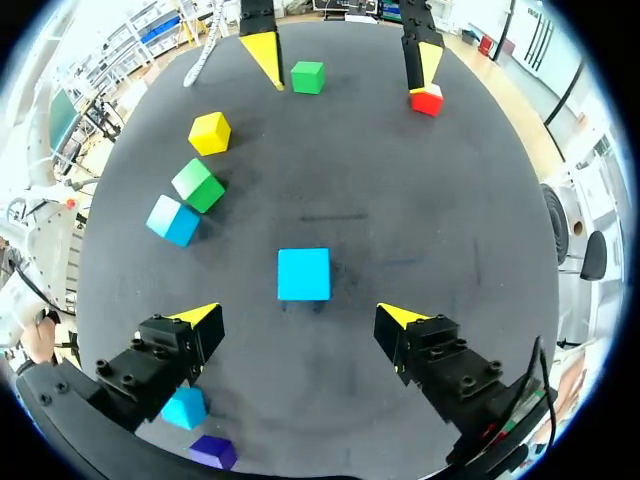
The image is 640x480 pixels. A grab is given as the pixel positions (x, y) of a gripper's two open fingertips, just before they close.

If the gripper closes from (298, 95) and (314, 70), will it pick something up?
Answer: Yes

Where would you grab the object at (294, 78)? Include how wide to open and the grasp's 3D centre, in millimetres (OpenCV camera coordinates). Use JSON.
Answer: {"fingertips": [[288, 80], [331, 84]], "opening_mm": 53, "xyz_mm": [4, -176, 202]}

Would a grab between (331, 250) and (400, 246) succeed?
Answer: No

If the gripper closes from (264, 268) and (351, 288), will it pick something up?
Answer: Yes

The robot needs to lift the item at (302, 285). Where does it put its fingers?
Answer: [[270, 278], [344, 277]]

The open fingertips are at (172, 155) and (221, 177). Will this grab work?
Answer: No

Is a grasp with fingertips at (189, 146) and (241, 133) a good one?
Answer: Yes

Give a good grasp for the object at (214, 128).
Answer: [[187, 143], [245, 133]]

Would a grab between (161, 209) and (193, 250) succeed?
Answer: Yes

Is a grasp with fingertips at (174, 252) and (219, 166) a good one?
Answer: Yes

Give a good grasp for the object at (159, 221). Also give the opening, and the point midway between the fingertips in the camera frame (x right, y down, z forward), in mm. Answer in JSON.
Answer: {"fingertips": [[175, 193], [206, 220]], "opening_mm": 53, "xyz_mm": [-103, -23, 166]}

